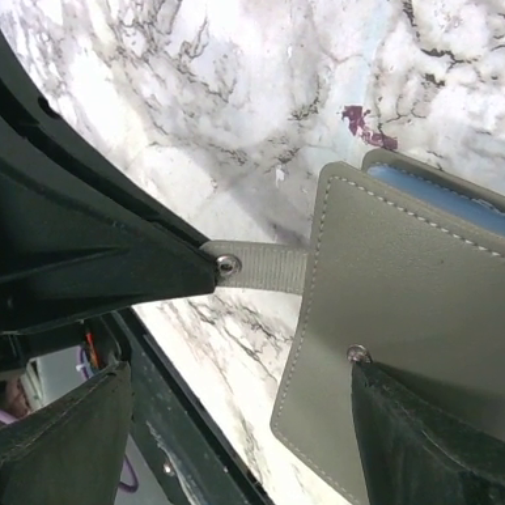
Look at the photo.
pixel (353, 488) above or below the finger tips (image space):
below
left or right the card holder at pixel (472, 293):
right
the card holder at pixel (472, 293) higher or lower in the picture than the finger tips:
higher
